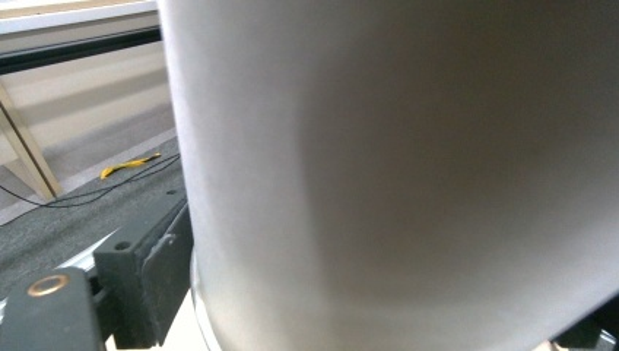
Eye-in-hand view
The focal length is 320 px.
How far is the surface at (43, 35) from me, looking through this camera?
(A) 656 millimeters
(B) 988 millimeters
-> (B)
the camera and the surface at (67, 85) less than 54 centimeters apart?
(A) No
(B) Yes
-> (A)
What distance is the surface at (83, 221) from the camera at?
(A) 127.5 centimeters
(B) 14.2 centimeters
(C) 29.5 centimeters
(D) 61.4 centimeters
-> (A)
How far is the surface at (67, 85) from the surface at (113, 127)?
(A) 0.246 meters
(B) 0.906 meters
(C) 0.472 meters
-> (C)
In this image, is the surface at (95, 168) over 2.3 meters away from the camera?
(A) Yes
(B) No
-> (B)
